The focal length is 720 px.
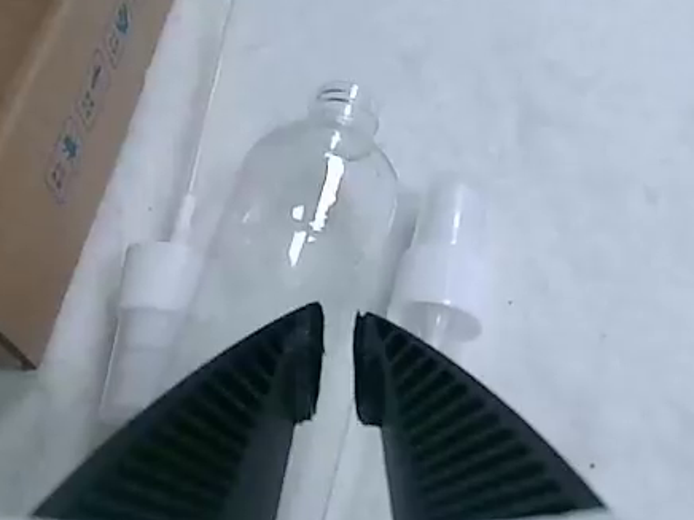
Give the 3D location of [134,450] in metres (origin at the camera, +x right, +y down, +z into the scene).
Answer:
(-0.028, 0.025, 0.097)

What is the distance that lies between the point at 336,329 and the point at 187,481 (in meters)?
0.109

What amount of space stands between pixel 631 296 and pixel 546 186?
0.042 metres

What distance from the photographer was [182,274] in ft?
0.636

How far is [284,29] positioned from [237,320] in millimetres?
112

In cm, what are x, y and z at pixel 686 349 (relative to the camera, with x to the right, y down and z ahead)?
(9.3, 2.4, 19.6)

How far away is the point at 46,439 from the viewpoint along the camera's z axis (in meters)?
0.187

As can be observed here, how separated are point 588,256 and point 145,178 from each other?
0.136 meters

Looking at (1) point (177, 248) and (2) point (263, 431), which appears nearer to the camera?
(2) point (263, 431)

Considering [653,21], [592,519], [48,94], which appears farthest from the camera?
[653,21]

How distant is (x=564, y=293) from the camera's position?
204mm

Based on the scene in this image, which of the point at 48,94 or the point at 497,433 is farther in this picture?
the point at 48,94

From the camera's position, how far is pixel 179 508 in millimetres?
87

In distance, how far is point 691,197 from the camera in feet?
0.718

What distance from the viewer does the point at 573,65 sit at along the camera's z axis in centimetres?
24.5

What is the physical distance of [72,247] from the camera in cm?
20.2

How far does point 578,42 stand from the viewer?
0.250m

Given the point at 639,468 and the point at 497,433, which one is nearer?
the point at 497,433

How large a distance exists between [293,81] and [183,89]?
0.037m

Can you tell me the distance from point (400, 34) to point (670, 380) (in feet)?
0.475

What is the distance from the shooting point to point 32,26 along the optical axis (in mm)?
249

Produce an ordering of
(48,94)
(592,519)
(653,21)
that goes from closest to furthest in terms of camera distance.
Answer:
1. (592,519)
2. (48,94)
3. (653,21)

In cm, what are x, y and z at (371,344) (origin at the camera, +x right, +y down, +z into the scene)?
(0.4, 1.5, 13.0)
